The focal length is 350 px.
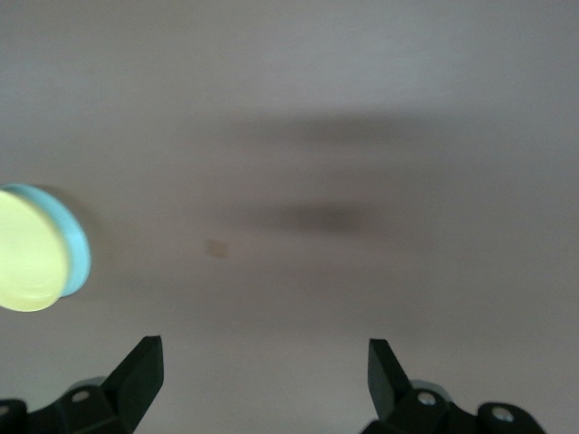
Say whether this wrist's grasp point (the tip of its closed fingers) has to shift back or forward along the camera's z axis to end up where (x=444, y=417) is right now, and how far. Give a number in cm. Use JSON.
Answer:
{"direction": "back", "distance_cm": 6.7}

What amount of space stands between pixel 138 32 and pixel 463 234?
17.21 inches

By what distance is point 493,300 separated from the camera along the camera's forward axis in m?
0.418

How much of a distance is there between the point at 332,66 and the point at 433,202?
0.187 m

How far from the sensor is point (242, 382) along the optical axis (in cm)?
52.7

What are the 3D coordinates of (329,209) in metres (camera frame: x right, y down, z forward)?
(0.045, -0.011, 0.420)

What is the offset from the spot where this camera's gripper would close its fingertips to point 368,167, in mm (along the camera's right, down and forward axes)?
(98, -117, 233)

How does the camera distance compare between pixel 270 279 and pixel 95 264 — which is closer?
pixel 270 279

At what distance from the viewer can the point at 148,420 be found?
0.589 m

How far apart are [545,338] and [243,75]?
0.475 m

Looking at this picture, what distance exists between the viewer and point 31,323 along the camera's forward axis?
1.850ft

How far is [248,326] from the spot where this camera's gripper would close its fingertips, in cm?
34.6

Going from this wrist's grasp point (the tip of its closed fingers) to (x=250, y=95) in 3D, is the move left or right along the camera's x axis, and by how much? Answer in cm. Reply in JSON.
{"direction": "left", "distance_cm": 3.6}

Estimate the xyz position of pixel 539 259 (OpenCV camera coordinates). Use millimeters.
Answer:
(282, 47, 394)

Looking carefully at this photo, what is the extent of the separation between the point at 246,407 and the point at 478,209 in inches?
17.32

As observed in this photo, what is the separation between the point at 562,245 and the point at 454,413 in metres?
0.381

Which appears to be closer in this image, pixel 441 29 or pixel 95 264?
pixel 441 29

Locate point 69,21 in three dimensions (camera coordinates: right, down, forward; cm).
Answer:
(-25.9, -23.0, 40.4)

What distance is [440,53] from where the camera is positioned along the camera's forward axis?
35.0cm

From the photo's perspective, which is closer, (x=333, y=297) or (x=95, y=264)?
(x=333, y=297)

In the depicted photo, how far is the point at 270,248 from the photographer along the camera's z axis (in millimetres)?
450

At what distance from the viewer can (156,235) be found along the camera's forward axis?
47.4 cm

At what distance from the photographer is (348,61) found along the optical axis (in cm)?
36.7

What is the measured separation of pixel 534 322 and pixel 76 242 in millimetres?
592

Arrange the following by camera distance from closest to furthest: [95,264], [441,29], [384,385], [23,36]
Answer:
[384,385]
[441,29]
[23,36]
[95,264]

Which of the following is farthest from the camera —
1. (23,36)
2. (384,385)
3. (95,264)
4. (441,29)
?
(95,264)

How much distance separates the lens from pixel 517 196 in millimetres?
378
